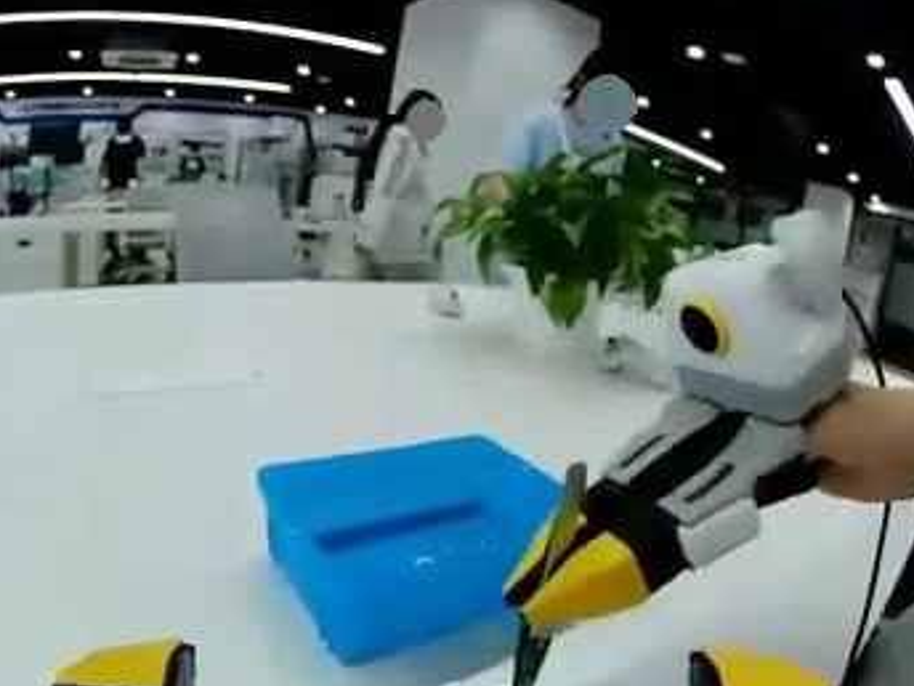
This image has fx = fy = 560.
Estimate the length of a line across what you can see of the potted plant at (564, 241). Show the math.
True size ≈ 22.3 cm
Edges: (539, 172), (592, 317)
Size in the image = sqrt((592 - 539)^2 + (317 - 172)^2) = 154 px
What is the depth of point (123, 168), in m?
4.148
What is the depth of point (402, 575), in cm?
23.7
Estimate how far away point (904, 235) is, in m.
3.789
